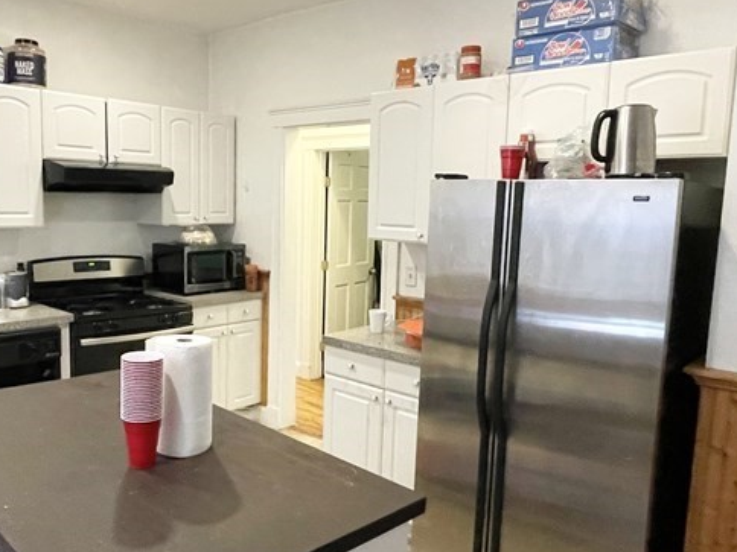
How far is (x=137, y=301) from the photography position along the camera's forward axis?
367 cm

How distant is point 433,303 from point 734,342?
965 millimetres

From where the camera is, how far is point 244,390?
4220 mm

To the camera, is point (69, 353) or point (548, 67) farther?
point (69, 353)

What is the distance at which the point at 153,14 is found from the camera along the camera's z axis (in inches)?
153

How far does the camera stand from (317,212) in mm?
4828

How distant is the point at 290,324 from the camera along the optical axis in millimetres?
4238

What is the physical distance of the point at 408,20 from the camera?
3.35 meters

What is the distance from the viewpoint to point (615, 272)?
1.97 meters

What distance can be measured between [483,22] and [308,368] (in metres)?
3.15

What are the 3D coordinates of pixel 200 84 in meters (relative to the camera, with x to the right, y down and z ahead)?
(-1.24, -1.39, 4.42)

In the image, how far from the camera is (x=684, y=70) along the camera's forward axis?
88.5 inches

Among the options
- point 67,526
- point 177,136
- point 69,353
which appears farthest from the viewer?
point 177,136

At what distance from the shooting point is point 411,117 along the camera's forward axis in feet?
9.77

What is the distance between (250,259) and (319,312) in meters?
1.07

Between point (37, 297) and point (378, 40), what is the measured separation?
248 centimetres

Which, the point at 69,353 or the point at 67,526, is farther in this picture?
the point at 69,353

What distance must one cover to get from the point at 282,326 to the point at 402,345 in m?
1.52

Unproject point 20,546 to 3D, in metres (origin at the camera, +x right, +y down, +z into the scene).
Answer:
(-0.59, 0.46, 1.01)

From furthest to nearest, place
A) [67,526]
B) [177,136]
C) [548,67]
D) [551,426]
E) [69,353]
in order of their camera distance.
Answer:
[177,136]
[69,353]
[548,67]
[551,426]
[67,526]

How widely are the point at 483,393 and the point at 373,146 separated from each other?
4.70ft

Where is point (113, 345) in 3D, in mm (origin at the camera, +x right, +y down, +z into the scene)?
(-1425, 385, 3340)
